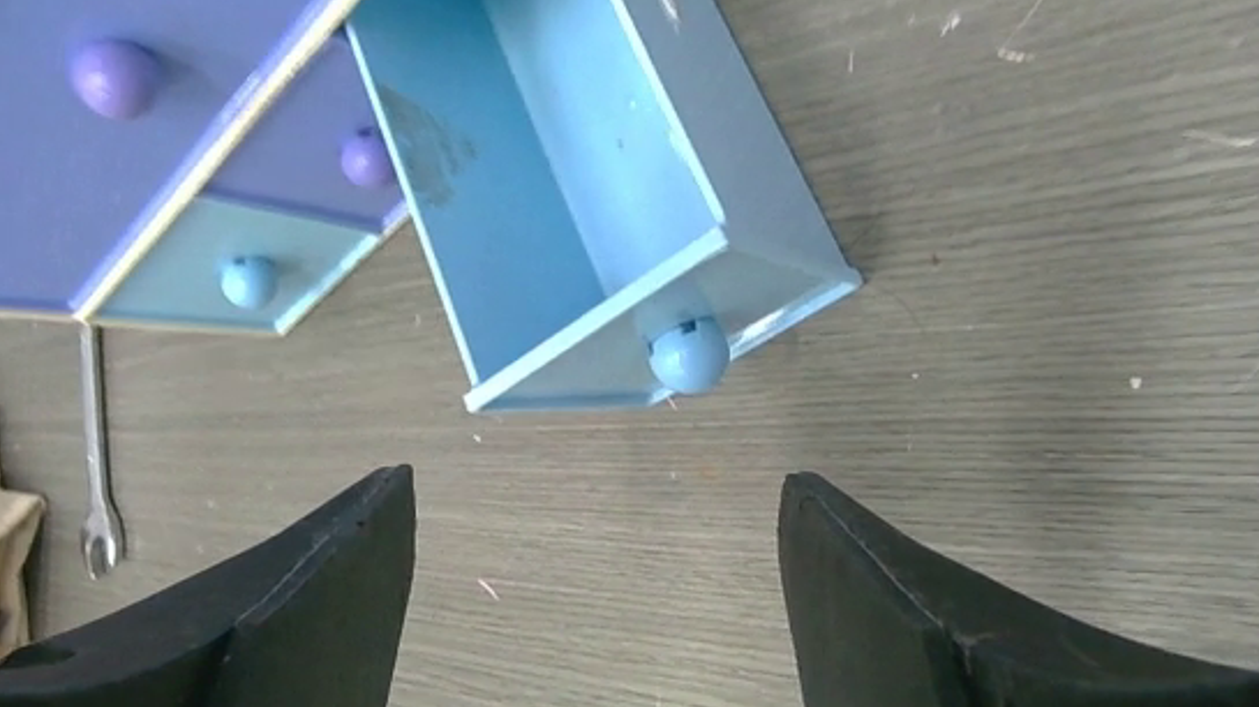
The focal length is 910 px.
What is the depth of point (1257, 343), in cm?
18.2
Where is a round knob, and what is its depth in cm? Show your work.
Location: (689, 356)
Opposite edges: (656, 377), (726, 342)
Apparent size = √((726 - 656)² + (377 - 342)²) = 78 px
True size ≈ 1.8 cm
Depth = focal length × true size / apparent size = 910 × 1.8 / 78 = 21.0 cm
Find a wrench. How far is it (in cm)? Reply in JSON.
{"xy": [102, 537], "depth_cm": 45.5}
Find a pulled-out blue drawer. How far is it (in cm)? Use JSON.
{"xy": [627, 232], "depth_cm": 27.0}
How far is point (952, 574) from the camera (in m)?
0.097
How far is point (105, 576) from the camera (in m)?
0.460
